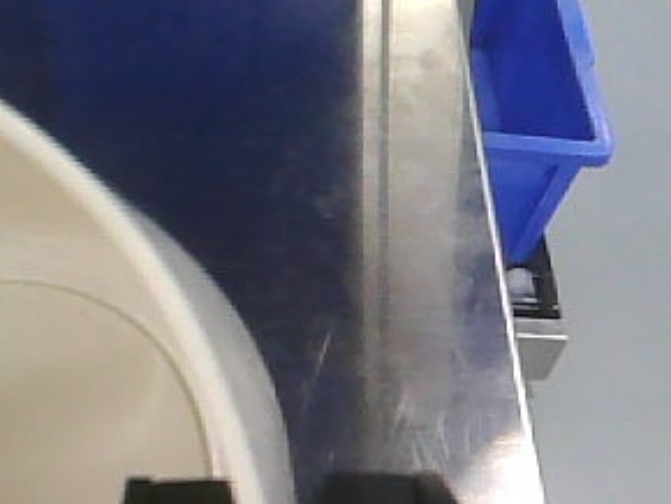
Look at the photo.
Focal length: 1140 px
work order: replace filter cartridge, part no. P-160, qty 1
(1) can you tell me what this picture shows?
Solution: a close view down onto a shiny, scratched surface with part of a round cream-coloured container on the left, a blue plastic bin past the edge on the right, and dark gripper tips at the bottom.
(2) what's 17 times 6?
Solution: it's 102
(3) Give an estimate of the distance between the small blue bin at (x=542, y=77) and the worktop at (x=403, y=193). A rough figure will do. Say it as you would aloud.
Solution: eight hundred forty-five millimetres
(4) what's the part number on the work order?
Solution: P-160
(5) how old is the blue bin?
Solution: i can't tell its age from a photo.
(6) From the camera's point of view, is the worktop at (x=403, y=193) more than 480 millimetres away?
Solution: nope
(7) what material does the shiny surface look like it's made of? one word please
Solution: metal
(8) Can you estimate how far the spot at pixel (x=114, y=8) is from the spot at pixel (x=17, y=310)? A rough figure will do. Say it as you would aloud.
Solution: two hundred ninety millimetres
(9) What's the distance from my viewpoint to the spot at pixel (x=17, y=310)? A rough figure will do. Say it as you would aloud.
Solution: one hundred seventy-one millimetres
